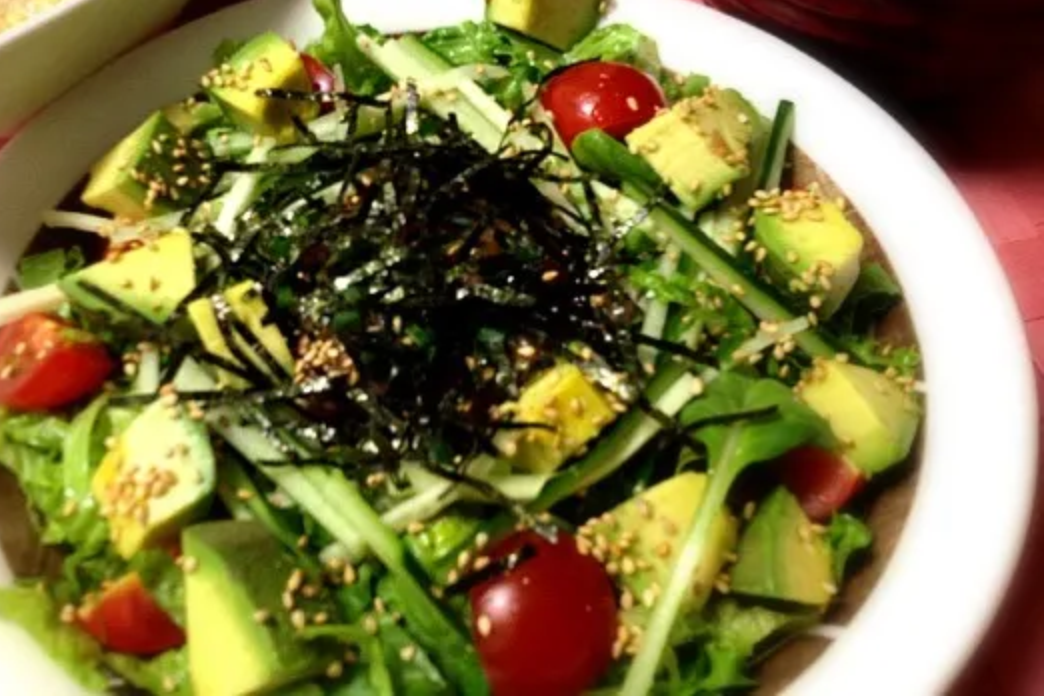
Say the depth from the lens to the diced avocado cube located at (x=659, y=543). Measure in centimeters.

32.9cm.

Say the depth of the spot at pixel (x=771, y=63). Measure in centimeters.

39.5cm.

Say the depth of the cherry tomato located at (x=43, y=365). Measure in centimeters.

35.2cm.

